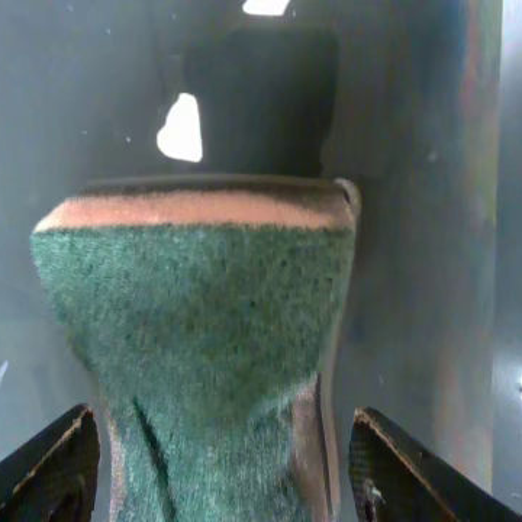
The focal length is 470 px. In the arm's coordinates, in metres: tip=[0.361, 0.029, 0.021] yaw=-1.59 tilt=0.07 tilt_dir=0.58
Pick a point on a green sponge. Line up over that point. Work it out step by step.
Green sponge: at (196, 334)
Where the gripper would land: (220, 431)
Offset right in the picture ~ -0.004 m
Offset up in the picture ~ 0.027 m
Picture right, in the arm's axes = (cos(yaw), sin(yaw)) = (cos(-1.59), sin(-1.59)) = (-0.019, -1.000)
Picture up, in the arm's axes = (-sin(yaw), cos(yaw)) = (1.000, -0.019)
Move = offset right * picture right + offset up * picture up = -0.004 * (-0.019, -1.000) + 0.027 * (1.000, -0.019) = (0.027, 0.003) m
New position = tip + move = (0.361, 0.029) + (0.027, 0.003) = (0.388, 0.032) m
Length of the move = sqrt(0.027**2 + 0.003**2) = 0.027 m
Lined up before moving (within 0.02 m)? 0.027 >= 0.02, so no
